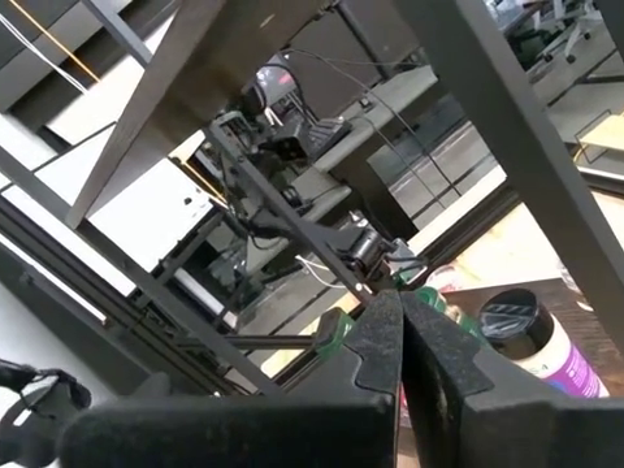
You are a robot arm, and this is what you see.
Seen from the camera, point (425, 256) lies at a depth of 0.82 metres.
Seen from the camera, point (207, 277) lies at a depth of 3.57 metres.
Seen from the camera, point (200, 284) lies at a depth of 3.51 metres.
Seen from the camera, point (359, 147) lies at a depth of 1.06 metres.
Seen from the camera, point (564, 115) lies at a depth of 2.49 metres.
